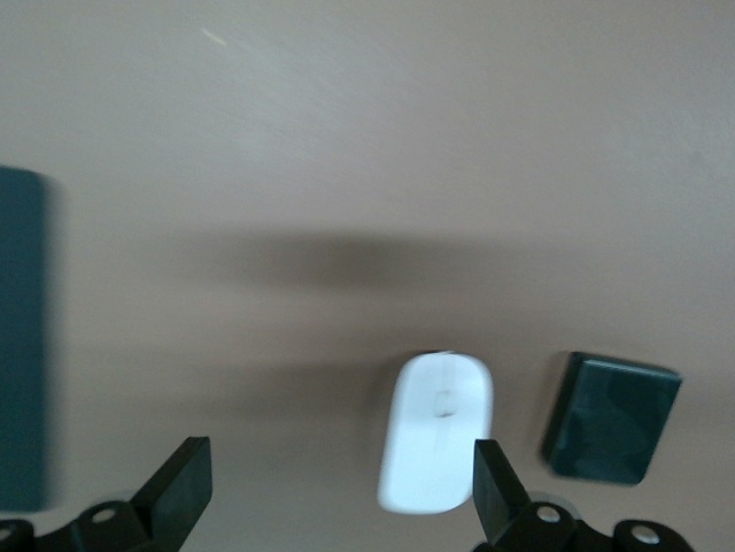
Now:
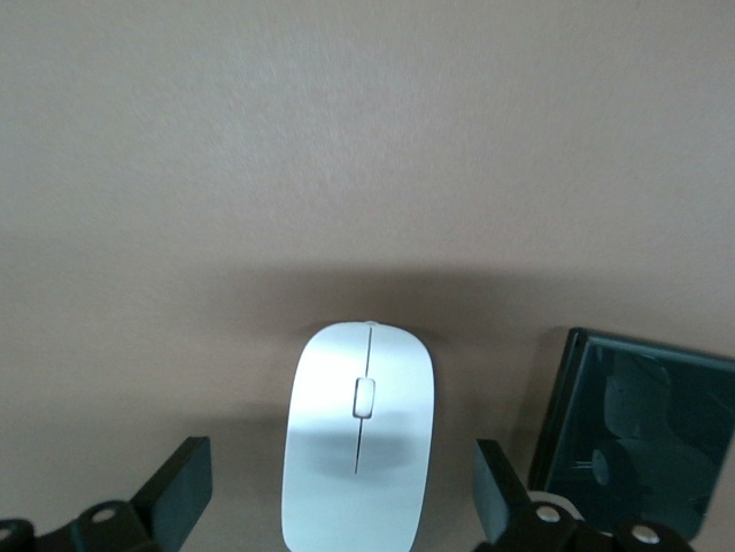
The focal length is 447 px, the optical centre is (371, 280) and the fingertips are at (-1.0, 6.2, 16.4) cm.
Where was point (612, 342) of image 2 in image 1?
[600, 363]
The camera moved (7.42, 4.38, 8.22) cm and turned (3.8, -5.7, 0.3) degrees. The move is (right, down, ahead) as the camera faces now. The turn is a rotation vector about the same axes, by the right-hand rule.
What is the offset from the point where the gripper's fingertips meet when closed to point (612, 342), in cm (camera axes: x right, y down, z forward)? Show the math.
In image 1: (600, 363)
Lens distortion: small
Without the rotation = (600, 363) rotated by (-3.8, 5.7, -0.3) degrees = (664, 399)
Disparity in y = 399 - 342 = 57 px
Pixels from centre = 399 - 280 = 119 px
Depth = (focal length * move down - pixels from centre * move ahead) / disparity = (447 * 4.38 - 119 * 8.22) / 57 = (1957.86 - 978.18) / 57 = 979.68 / 57 = 17.2 cm
Right of the camera = (x - centre x) * depth / focal length = (612 - 371) * 17.2 / 447 = 9.3 cm
Down from the camera = (y - centre y) * depth / focal length = (342 - 280) * 17.2 / 447 = 2.4 cm
From the fingertips = (right, down, depth) - fingertips = (9.3, 2.4, 17.2) - (-1.0, 6.2, 16.4) = (10.3, -3.8, 0.8) cm
Between the fingers? no
